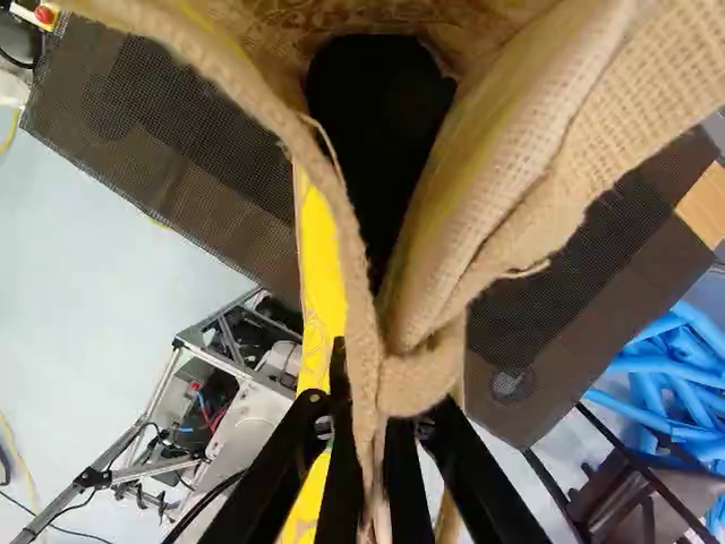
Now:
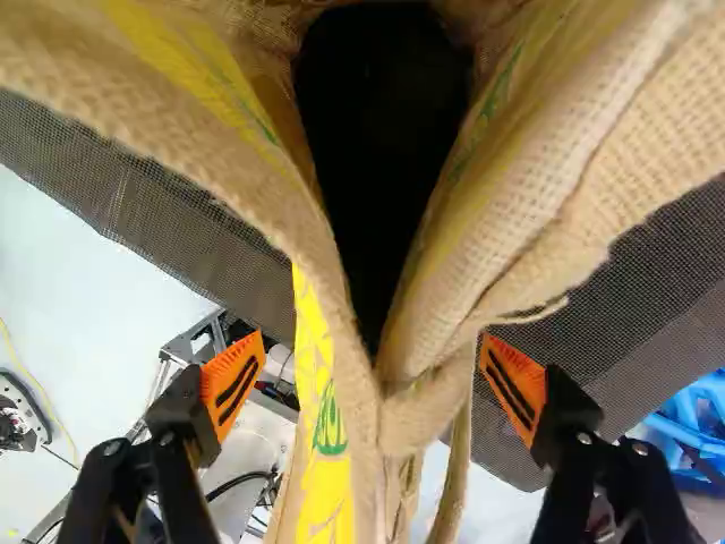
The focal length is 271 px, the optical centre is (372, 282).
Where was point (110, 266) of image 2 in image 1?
[99, 282]
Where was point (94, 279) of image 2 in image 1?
[80, 295]
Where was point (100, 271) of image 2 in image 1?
[87, 287]
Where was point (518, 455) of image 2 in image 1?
[508, 410]
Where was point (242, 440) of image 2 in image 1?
[251, 427]
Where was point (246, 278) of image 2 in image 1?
[275, 251]
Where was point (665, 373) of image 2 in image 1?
[617, 323]
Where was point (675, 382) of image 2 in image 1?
[626, 331]
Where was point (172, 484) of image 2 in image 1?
on the gripper
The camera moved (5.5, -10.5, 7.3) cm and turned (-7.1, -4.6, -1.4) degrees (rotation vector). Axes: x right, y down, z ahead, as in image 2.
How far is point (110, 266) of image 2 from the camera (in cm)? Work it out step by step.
Same point in image 1: (99, 282)
Lens distortion: small
Corrected for the turn = (99, 282) rotated by (7.1, 4.6, 1.4) degrees = (138, 243)
Shift in x = 138 − 110 = 28 px
Pixels from centre = 138 − 372 = -234 px
Depth = (focal length × move right − pixels from centre × move ahead) / shift = (271 × 5.5 − (-234) × 7.3) / 28 = (1490.5 − (-1708.2)) / 28 = 3198.7 / 28 = 114.2 cm
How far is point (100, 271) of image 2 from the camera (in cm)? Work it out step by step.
Same point in image 1: (87, 287)
Lens distortion: small
Corrected for the turn = (87, 287) rotated by (7.1, 4.6, 1.4) degrees = (128, 248)
Shift in x = 128 − 100 = 28 px
Pixels from centre = 128 − 372 = -244 px
Depth = (focal length × move right − pixels from centre × move ahead) / shift = (271 × 5.5 − (-244) × 7.3) / 28 = (1490.5 − (-1781.2)) / 28 = 3271.7 / 28 = 116.8 cm
